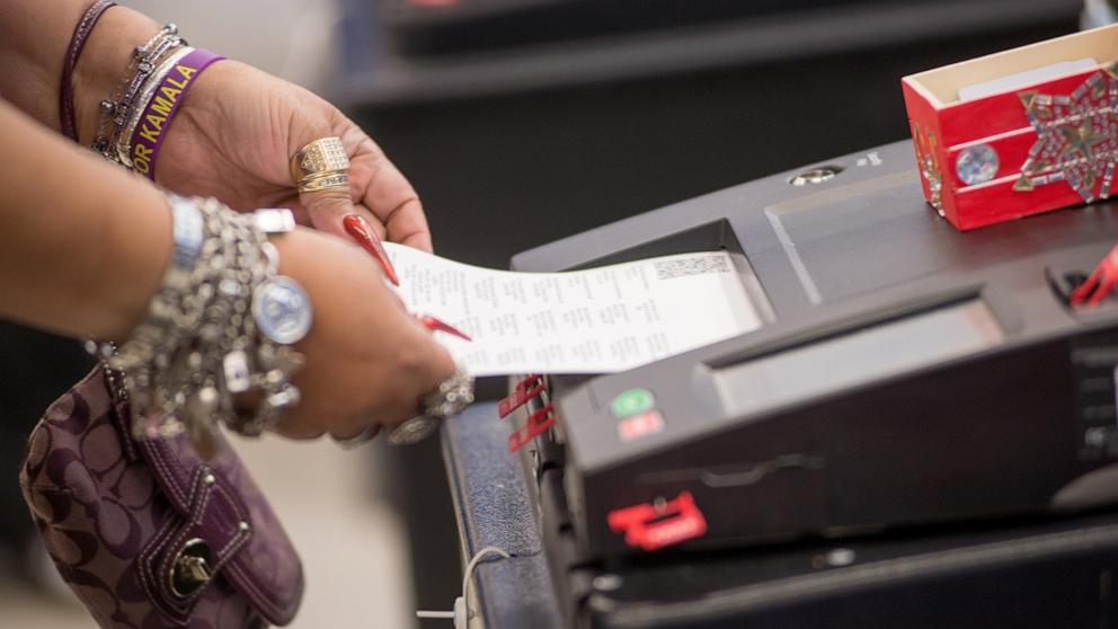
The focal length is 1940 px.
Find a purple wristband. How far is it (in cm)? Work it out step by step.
Pixel: (165, 109)
Endpoints: (133, 169), (198, 49)
Apparent size = √((198 - 133)² + (169 - 49)²) = 136 px
Physical size ≈ 6.4 cm
Depth = focal length · physical size / apparent size = 1940 · 6.4 / 136 = 91.3 cm
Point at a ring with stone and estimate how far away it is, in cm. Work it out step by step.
Pixel: (436, 408)
Endpoints: (392, 444), (472, 377)
Apparent size = √((472 - 392)² + (444 - 377)²) = 104 px
Physical size ≈ 4.2 cm
Depth = focal length · physical size / apparent size = 1940 · 4.2 / 104 = 78.3 cm
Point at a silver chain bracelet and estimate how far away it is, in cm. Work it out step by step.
Pixel: (216, 328)
Endpoints: (196, 448), (246, 215)
Apparent size = √((246 - 196)² + (448 - 215)²) = 238 px
Physical size ≈ 8.8 cm
Depth = focal length · physical size / apparent size = 1940 · 8.8 / 238 = 71.7 cm
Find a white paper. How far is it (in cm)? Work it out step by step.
Pixel: (577, 310)
Endpoints: (405, 303), (756, 313)
Apparent size = √((756 - 405)² + (313 - 303)²) = 351 px
Physical size ≈ 14.5 cm
Depth = focal length · physical size / apparent size = 1940 · 14.5 / 351 = 80.1 cm
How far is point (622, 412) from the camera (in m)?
0.713
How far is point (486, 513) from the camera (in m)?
0.864
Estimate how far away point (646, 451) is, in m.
0.690
